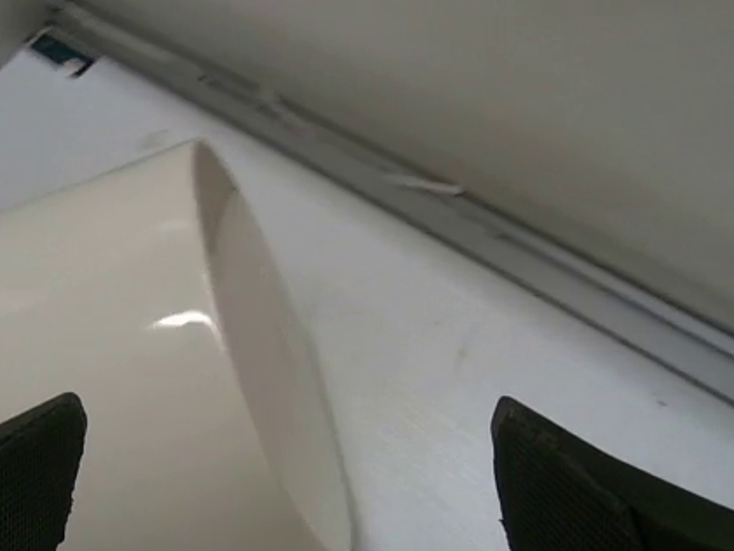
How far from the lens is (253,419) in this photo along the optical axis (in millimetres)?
258

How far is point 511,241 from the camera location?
1.780 feet

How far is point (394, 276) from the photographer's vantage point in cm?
54.2

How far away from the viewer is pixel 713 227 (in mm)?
414

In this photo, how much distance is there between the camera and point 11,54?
81.0cm

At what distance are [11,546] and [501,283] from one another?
0.446 m

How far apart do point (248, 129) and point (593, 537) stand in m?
0.613

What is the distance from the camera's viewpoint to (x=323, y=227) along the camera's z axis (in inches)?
22.83

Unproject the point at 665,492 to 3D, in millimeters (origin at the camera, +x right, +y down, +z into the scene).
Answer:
(41, 30, 94)

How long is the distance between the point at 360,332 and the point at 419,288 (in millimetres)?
57

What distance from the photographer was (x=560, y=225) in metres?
0.521

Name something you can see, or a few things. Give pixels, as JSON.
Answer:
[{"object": "cream cylinder box", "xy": [96, 431]}]

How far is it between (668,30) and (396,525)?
0.321m

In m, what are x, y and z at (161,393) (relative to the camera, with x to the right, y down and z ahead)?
(-0.079, 0.045, 0.253)

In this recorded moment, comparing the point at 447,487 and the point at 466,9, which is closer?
the point at 466,9

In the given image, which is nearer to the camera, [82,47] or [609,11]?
[609,11]

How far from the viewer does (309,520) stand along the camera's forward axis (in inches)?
11.33

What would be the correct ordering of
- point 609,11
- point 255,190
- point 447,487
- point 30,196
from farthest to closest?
1. point 30,196
2. point 255,190
3. point 447,487
4. point 609,11
